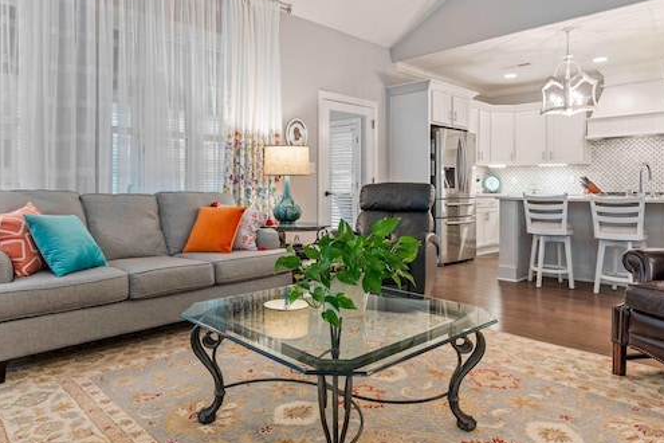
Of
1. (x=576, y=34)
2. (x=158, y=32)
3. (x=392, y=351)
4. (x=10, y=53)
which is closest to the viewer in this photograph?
(x=392, y=351)

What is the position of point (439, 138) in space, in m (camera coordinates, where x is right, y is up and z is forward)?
(1.39, 1.07, 6.18)

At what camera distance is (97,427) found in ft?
6.31

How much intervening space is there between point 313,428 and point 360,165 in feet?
14.8

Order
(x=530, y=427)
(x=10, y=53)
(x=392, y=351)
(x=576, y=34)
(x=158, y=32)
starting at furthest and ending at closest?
1. (x=576, y=34)
2. (x=158, y=32)
3. (x=10, y=53)
4. (x=530, y=427)
5. (x=392, y=351)

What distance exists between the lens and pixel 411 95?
6.14 meters

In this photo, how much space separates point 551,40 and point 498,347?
4021 millimetres

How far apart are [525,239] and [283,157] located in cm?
279

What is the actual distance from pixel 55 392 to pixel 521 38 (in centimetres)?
542

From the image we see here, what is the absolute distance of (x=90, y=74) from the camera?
350 centimetres

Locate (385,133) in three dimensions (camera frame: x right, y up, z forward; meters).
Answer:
(0.72, 1.19, 6.40)

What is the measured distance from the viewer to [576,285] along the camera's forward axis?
4.91 meters

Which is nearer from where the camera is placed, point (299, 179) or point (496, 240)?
point (299, 179)

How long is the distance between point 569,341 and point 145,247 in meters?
2.94

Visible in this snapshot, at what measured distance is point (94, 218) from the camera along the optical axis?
3275mm

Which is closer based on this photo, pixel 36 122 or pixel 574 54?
pixel 36 122

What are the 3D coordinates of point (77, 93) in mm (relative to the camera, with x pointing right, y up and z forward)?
(-1909, 960, 3466)

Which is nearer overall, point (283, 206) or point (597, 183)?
point (283, 206)

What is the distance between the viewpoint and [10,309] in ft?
7.55

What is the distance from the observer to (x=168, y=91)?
396cm

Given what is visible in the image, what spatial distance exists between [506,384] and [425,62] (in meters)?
4.98

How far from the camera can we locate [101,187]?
11.9 feet

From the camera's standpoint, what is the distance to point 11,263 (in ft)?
8.28
